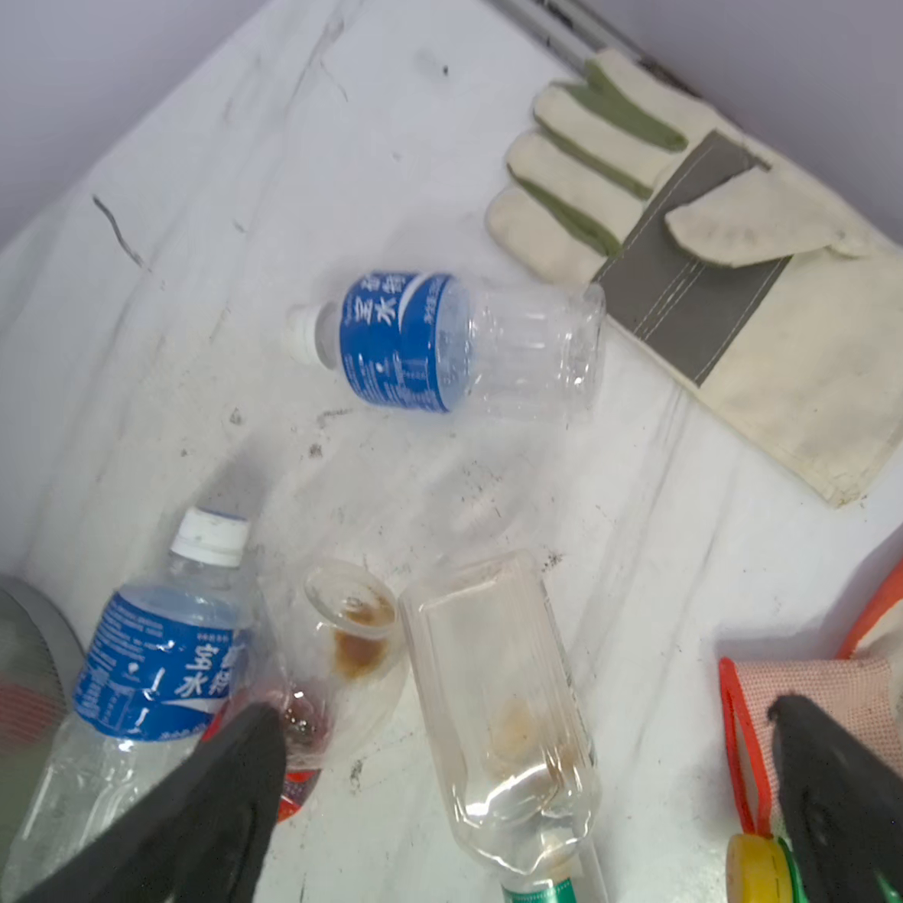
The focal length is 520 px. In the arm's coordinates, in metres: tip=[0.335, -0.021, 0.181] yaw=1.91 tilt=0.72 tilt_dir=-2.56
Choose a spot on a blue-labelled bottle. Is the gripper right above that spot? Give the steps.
Blue-labelled bottle: at (434, 343)
Where the gripper would land: (586, 619)
Error right in the picture ≈ -0.059 m
Error up in the picture ≈ 0.115 m
Picture right, in the arm's axes = (cos(yaw), sin(yaw)) = (cos(1.91), sin(1.91)) = (-0.333, 0.943)
Picture up, in the arm's axes = (-sin(yaw), cos(yaw)) = (-0.943, -0.333)
Move = error right * picture right + error up * picture up = -0.059 * (-0.333, 0.943) + 0.115 * (-0.943, -0.333) = (-0.089, -0.094) m
New position = tip + move = (0.335, -0.021) + (-0.089, -0.094) = (0.246, -0.115) m
Length of the move = sqrt((-0.089)^2 + (-0.094)^2) = 0.129 m
Lined up (within 0.02 m)? 0.129 >= 0.02, so no
